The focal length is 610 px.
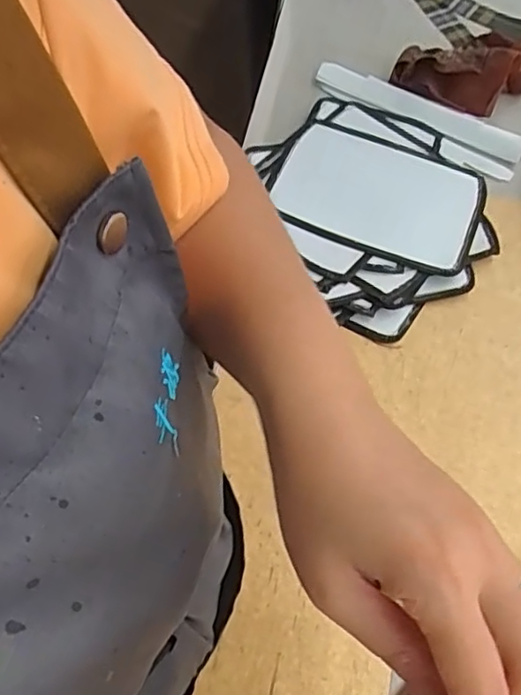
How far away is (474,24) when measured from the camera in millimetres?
823

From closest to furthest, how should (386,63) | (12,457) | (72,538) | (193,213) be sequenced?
(12,457) < (72,538) < (193,213) < (386,63)

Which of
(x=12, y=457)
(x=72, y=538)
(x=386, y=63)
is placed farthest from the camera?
(x=386, y=63)

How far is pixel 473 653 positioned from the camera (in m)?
0.171

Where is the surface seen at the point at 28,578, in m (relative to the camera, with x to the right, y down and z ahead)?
(-0.072, 0.074, 0.192)

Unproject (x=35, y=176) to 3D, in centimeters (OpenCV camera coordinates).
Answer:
(-6.7, -5.0, 19.7)

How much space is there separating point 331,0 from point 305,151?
301 mm

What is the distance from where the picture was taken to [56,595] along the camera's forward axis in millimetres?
203

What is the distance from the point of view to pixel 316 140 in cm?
71.1

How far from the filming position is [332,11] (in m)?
0.856

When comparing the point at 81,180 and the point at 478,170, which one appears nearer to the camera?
the point at 81,180

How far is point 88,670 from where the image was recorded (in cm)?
21.7

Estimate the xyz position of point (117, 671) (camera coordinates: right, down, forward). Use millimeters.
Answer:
(-57, 130, 236)

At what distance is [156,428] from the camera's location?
0.765 ft

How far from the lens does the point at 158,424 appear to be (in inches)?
9.25

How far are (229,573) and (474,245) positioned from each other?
1.376 feet

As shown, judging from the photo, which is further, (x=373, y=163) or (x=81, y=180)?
(x=373, y=163)

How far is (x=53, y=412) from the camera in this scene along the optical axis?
0.619 feet

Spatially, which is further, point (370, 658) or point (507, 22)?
point (507, 22)

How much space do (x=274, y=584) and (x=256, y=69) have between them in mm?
1151

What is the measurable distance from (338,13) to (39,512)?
0.838m

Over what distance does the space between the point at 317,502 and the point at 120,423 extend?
0.239ft

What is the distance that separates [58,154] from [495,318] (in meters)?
0.511
